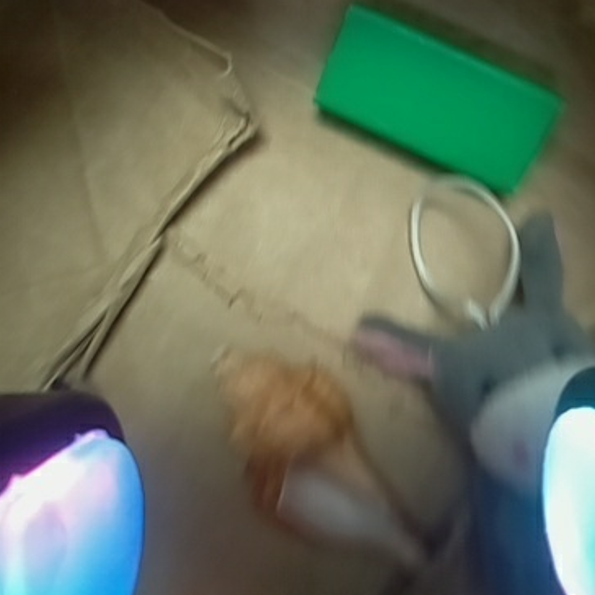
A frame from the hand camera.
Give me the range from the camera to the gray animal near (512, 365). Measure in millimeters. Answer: 115 mm.
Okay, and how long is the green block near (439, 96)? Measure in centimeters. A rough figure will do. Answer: 6 cm.
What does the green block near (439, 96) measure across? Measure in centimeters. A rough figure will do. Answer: 3 cm.
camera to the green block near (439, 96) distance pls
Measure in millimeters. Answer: 140 mm.
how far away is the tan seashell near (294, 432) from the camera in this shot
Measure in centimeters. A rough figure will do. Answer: 12 cm.
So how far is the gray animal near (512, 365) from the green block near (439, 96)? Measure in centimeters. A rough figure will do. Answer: 7 cm.
